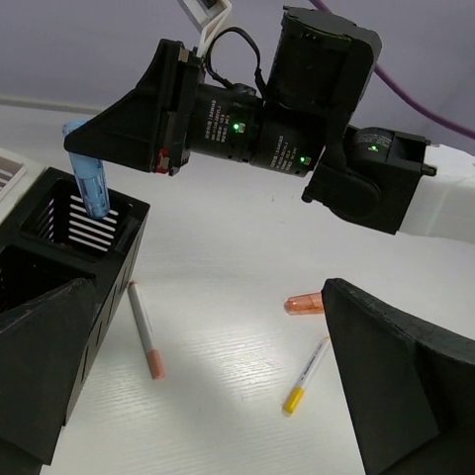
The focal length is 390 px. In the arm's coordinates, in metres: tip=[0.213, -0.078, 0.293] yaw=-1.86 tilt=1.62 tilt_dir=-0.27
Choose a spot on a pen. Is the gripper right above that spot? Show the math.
Pen: pixel (154, 361)
Spot straight below the gripper: (120, 460)
Gap right in the image: about 0.020 m
Gap up in the image: about 0.096 m
Image right, in the arm's axes = (cos(yaw), sin(yaw)) = (cos(-1.86), sin(-1.86)) = (-0.285, -0.958)
Image up, in the arm's axes = (-sin(yaw), cos(yaw)) = (0.958, -0.285)
Move = gap right * image right + gap up * image up = 0.020 * (-0.285, -0.958) + 0.096 * (0.958, -0.285) = (0.086, -0.047) m
Goal = tip + move = (0.213, -0.078) + (0.086, -0.047) = (0.299, -0.125) m
Distance to move = sqrt(0.086^2 + (-0.047)^2) = 0.098 m
Lined up (within 0.02 m)? 0.098 >= 0.02, so no
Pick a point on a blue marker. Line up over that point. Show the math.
Blue marker: pixel (88, 168)
Spot straight below the gripper: (120, 460)
Gap right in the image: about -0.078 m
Gap up in the image: about 0.177 m
Image right, in the arm's axes = (cos(yaw), sin(yaw)) = (cos(-1.86), sin(-1.86)) = (-0.285, -0.958)
Image up, in the arm's axes = (-sin(yaw), cos(yaw)) = (0.958, -0.285)
Move = gap right * image right + gap up * image up = -0.078 * (-0.285, -0.958) + 0.177 * (0.958, -0.285) = (0.192, 0.024) m
Goal = tip + move = (0.213, -0.078) + (0.192, 0.024) = (0.405, -0.054) m
Distance to move = sqrt(0.192^2 + 0.024^2) = 0.193 m
Already lined up (within 0.02 m)? 0.193 >= 0.02, so no
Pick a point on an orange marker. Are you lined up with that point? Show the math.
Orange marker: pixel (306, 304)
Spot straight below the gripper: (120, 460)
Gap right in the image: about 0.218 m
Gap up in the image: about 0.207 m
Image right, in the arm's axes = (cos(yaw), sin(yaw)) = (cos(-1.86), sin(-1.86)) = (-0.285, -0.958)
Image up, in the arm's axes = (-sin(yaw), cos(yaw)) = (0.958, -0.285)
Move = gap right * image right + gap up * image up = 0.218 * (-0.285, -0.958) + 0.207 * (0.958, -0.285) = (0.136, -0.268) m
Goal = tip + move = (0.213, -0.078) + (0.136, -0.268) = (0.349, -0.346) m
Distance to move = sqrt(0.136^2 + (-0.268)^2) = 0.301 m
Lined up (within 0.02 m)? 0.301 >= 0.02, so no
